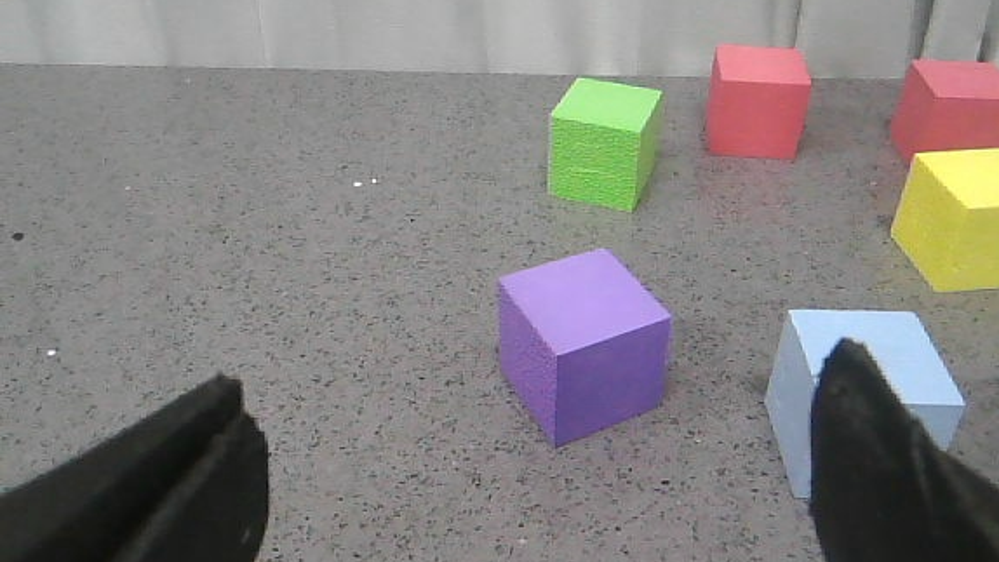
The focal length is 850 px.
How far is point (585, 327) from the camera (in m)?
0.378
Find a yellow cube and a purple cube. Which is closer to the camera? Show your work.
Yellow cube: at (980, 218), depth ~ 47.0 cm
Purple cube: at (585, 333), depth ~ 37.6 cm
Depths: 37.6 < 47.0
Answer: purple cube
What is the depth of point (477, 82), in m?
0.717
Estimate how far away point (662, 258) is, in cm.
52.3
